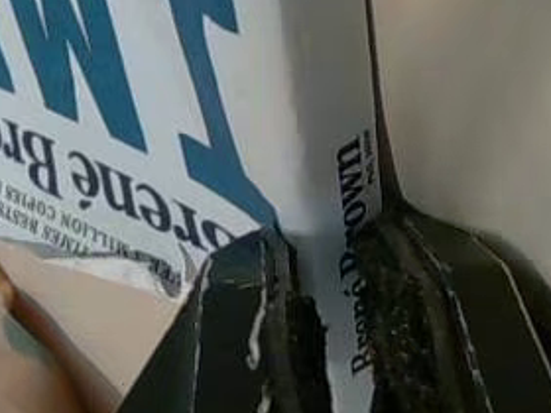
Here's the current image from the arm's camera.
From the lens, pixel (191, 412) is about 68 mm away.
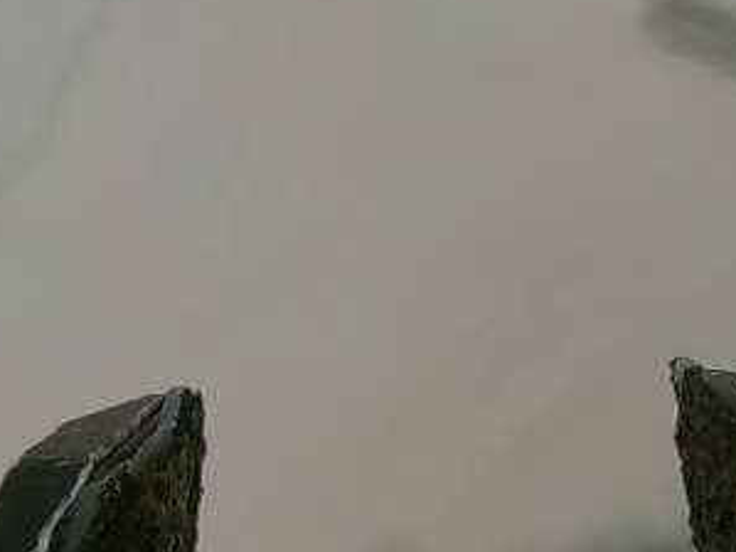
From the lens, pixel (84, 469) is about 78 mm away.
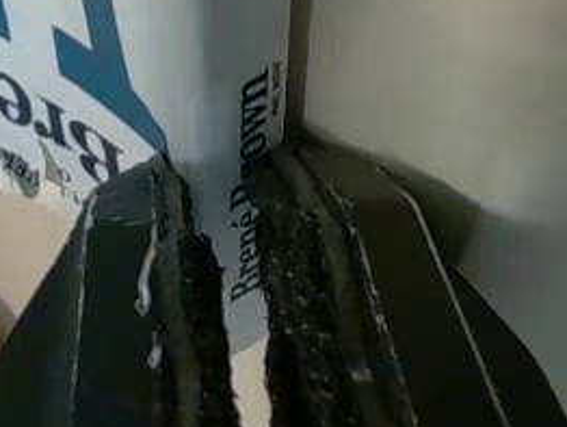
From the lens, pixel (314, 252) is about 79 mm away.
